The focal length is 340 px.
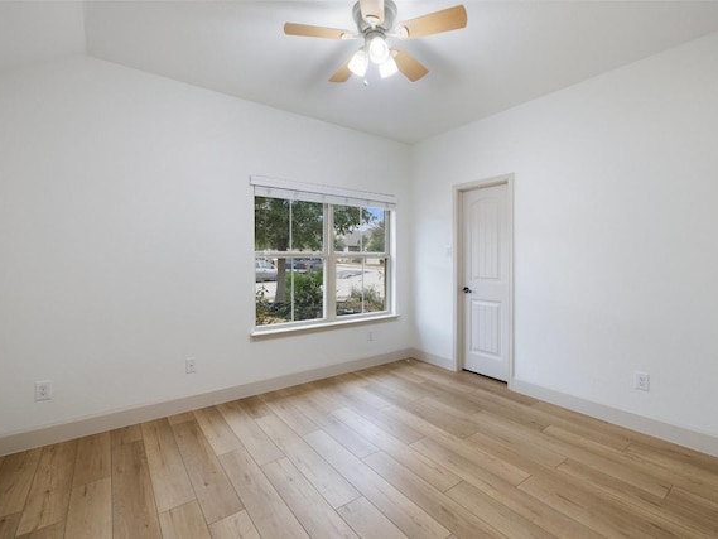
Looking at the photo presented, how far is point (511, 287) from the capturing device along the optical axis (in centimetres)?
325

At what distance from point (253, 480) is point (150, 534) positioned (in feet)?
1.70

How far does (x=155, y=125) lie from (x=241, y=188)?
2.56ft

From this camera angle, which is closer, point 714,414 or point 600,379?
point 714,414

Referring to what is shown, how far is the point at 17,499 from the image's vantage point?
183 centimetres

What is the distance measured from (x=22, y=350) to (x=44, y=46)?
6.44 feet

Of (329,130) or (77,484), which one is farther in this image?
(329,130)

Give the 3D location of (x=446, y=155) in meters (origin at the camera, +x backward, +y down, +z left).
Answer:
(-3.86, -1.31, -1.01)

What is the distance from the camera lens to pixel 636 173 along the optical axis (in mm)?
2446

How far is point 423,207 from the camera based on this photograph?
13.7ft

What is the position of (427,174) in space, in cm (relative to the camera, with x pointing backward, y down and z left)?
(-411, -116, -84)

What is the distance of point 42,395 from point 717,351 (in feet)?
14.7

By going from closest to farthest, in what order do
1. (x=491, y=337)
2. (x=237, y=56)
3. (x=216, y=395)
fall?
(x=237, y=56)
(x=216, y=395)
(x=491, y=337)

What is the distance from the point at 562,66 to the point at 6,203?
13.1 feet

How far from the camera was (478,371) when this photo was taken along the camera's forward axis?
12.0 ft

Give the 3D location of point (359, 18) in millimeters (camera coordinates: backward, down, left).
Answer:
(-1970, -1471, -3)

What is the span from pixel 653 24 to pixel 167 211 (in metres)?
3.61

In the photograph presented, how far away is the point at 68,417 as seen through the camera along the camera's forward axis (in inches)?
94.8

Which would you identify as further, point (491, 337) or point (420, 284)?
point (420, 284)

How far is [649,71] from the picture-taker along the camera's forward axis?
2379 mm

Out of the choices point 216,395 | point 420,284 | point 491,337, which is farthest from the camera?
point 420,284

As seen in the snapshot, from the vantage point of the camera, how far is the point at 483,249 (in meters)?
3.59

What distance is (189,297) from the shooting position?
286 centimetres
